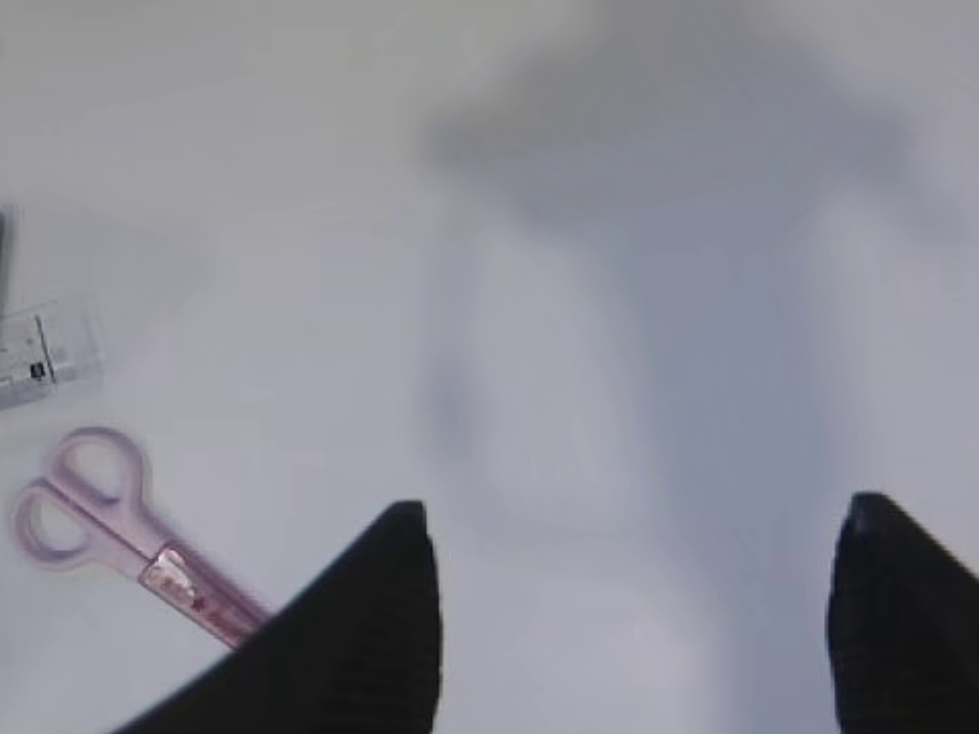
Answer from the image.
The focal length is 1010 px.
(1) Could you tell me the side and height adjustment to line the gripper up with the pink scissors?
[A] 18.0 centimetres left, 15.5 centimetres up
[B] 18.0 centimetres left, 15.5 centimetres down
[C] 18.0 centimetres right, 15.5 centimetres up
[D] 18.0 centimetres right, 15.5 centimetres down
Solution: B
(2) How far must the jaws travel forward to reach the level of the pink scissors?
[A] 55.6 centimetres
[B] 90.8 centimetres
[C] 34.1 centimetres
[D] 20.9 centimetres
Solution: D
